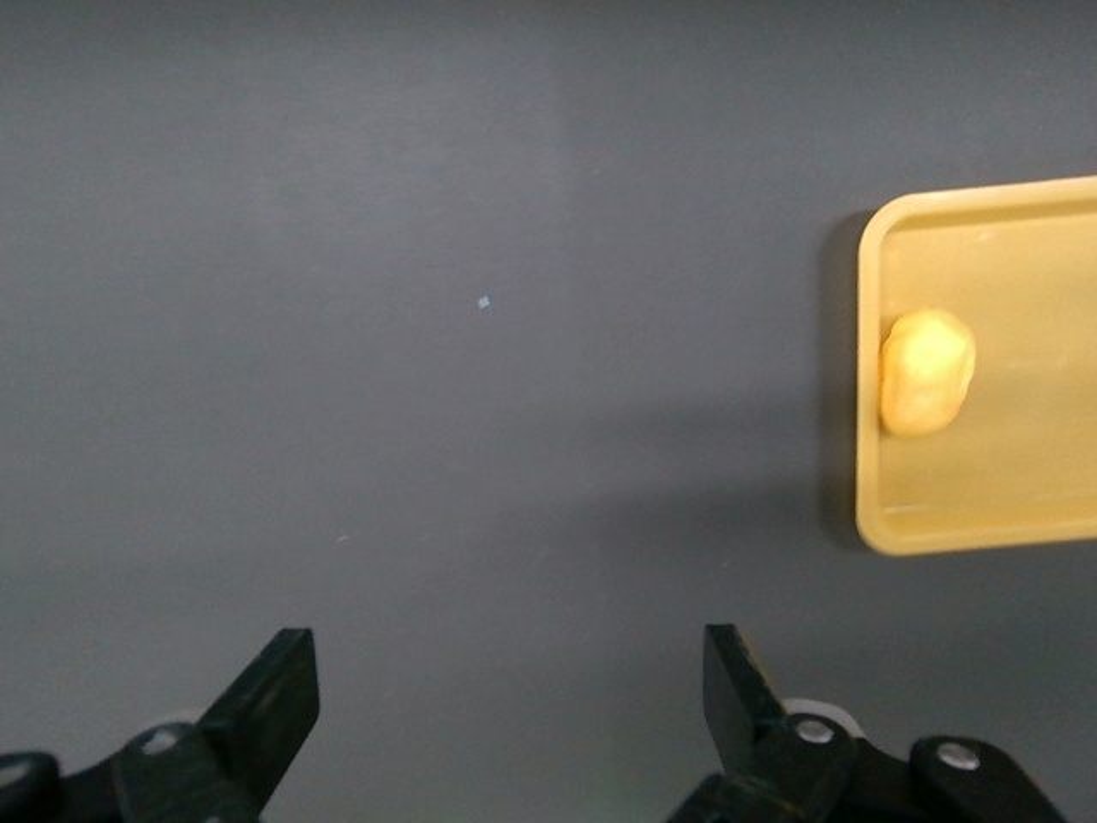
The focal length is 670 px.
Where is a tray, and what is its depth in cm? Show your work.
Pixel: (892, 523)
Edge pixels: (976, 189), (976, 547)
Apparent size = 547 - 189 = 358 px
Physical size ≈ 26.8 cm
Distance = focal length · physical size / apparent size = 670 · 26.8 / 358 = 50.2 cm
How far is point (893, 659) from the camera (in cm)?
55.5
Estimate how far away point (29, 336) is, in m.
0.495
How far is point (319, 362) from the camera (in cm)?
50.0
